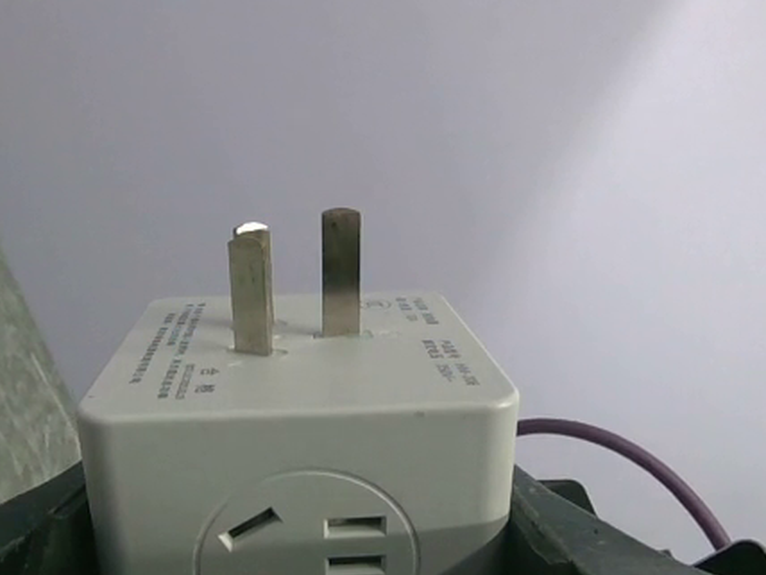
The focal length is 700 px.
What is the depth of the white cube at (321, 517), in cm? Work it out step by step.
Actual size ≈ 5.6 cm
Endpoints: (93, 529), (509, 508)
Size in pixels = sqrt((509 - 93)^2 + (529 - 508)^2) = 417 px
Depth = focal length * actual size / size in pixels = 700 * 5.6 / 417 = 9.4 cm
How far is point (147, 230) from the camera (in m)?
0.73
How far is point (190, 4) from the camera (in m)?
0.71
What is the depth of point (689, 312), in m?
0.75
